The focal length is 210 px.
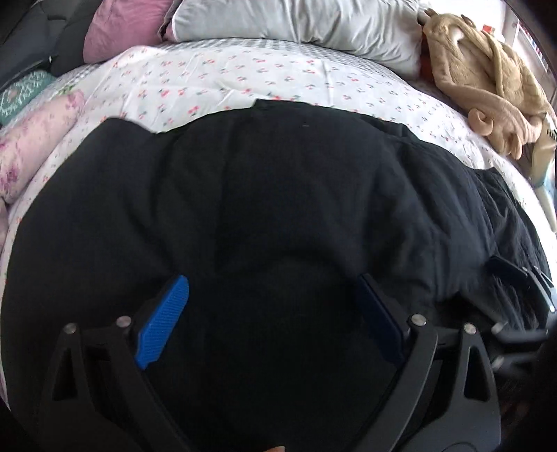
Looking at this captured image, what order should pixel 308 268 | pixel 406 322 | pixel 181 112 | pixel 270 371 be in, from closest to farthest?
1. pixel 406 322
2. pixel 270 371
3. pixel 308 268
4. pixel 181 112

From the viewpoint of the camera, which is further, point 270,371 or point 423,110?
point 423,110

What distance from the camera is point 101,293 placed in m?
0.10

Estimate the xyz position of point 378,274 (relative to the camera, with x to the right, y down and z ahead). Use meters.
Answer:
(0.066, 0.034, 0.116)

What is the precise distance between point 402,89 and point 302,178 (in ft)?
1.09

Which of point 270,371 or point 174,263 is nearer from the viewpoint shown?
point 270,371

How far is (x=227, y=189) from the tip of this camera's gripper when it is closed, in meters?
0.06

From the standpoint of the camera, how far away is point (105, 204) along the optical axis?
11.9 cm

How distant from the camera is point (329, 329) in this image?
10.0 cm

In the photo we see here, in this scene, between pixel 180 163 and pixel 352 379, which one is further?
pixel 180 163

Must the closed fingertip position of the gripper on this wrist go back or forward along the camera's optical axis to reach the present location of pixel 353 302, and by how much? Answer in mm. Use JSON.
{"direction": "back", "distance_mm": 24}

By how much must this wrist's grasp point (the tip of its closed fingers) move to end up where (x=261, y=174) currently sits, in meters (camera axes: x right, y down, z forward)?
(-0.004, -0.062, 0.001)

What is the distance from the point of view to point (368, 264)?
0.390ft

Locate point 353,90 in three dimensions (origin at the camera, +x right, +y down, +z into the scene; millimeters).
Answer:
(123, -187, 257)

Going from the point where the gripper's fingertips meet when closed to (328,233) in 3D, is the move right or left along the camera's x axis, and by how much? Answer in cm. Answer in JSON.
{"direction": "right", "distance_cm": 3.4}

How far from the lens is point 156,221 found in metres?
0.12

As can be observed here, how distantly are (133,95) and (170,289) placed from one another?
0.986ft

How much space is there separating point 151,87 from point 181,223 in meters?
0.25

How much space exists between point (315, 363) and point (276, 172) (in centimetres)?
11.3

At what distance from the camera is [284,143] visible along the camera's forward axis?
14.0 cm

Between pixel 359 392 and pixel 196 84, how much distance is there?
34.9 cm

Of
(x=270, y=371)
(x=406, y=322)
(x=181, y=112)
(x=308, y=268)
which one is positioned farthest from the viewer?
(x=181, y=112)

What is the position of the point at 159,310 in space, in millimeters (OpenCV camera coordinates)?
(-46, 39, 75)

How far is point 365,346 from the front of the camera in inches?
3.62

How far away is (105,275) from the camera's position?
0.331 ft

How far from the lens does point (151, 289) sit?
0.11 m

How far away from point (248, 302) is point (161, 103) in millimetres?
263
